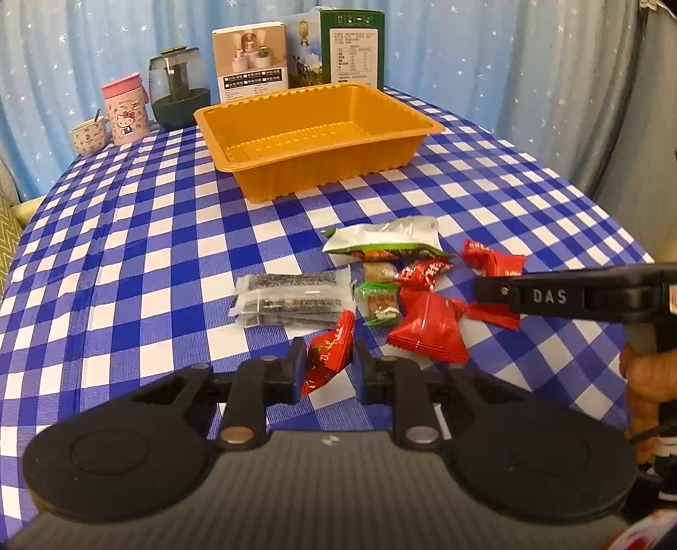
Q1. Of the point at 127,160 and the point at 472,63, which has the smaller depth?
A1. point at 127,160

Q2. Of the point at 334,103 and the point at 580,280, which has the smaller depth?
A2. point at 580,280

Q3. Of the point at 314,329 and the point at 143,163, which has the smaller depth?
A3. point at 314,329

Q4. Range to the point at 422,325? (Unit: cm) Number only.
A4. 19.0

